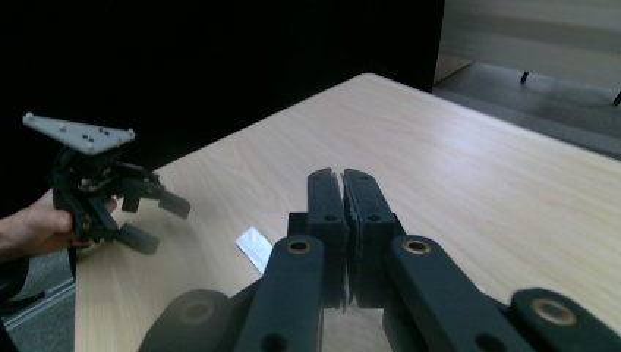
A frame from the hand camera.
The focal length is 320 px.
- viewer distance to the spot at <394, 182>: 41.3cm.
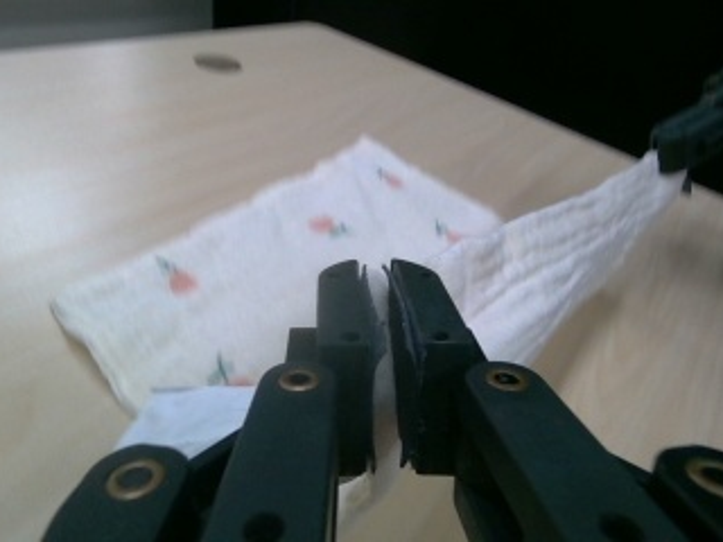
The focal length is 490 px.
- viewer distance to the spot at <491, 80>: 107.1cm.
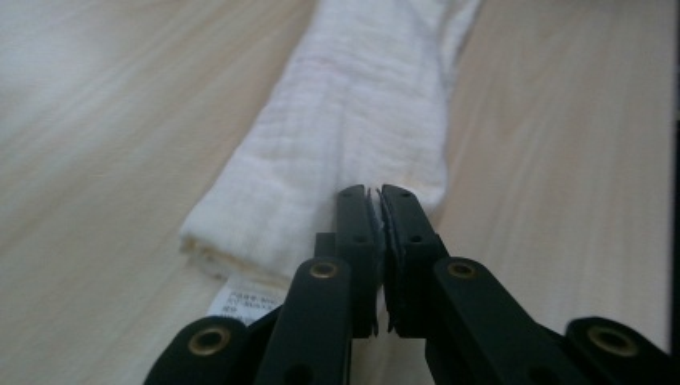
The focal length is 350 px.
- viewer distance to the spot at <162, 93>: 14.2cm.
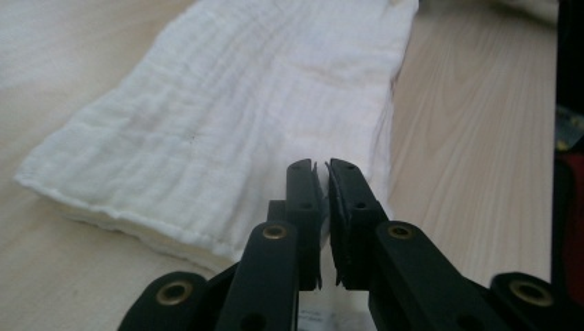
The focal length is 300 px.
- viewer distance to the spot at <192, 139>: 11.1cm.
